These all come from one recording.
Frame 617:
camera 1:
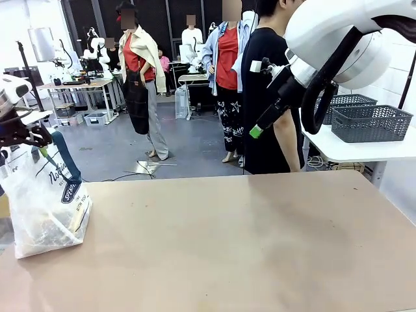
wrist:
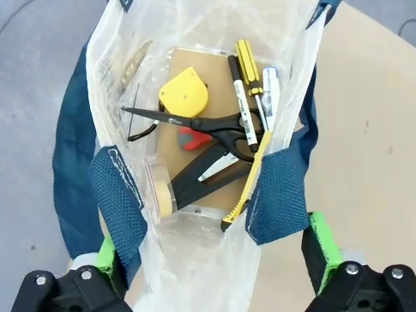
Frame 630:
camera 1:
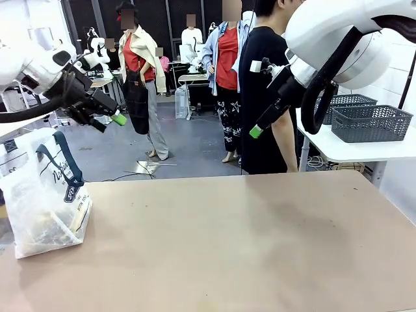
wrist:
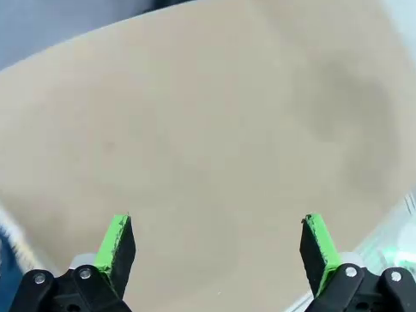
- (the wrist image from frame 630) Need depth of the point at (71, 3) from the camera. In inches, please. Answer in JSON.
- {"result_in": 52.2}
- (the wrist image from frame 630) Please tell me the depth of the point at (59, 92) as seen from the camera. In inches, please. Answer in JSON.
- {"result_in": 17.5}
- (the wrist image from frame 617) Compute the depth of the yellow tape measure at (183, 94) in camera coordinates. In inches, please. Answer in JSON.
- {"result_in": 15.4}
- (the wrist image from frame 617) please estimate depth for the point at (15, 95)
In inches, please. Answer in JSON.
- {"result_in": 52.9}
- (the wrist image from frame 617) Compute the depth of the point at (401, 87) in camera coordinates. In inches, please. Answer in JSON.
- {"result_in": 16.5}
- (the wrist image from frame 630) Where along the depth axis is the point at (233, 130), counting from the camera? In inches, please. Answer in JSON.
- {"result_in": 20.7}
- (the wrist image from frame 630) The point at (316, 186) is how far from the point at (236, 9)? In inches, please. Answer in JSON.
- {"result_in": 14.8}
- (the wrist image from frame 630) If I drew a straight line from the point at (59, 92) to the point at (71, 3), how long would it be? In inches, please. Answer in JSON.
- {"result_in": 47.0}
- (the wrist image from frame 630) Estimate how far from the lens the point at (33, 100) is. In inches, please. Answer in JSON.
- {"result_in": 16.9}
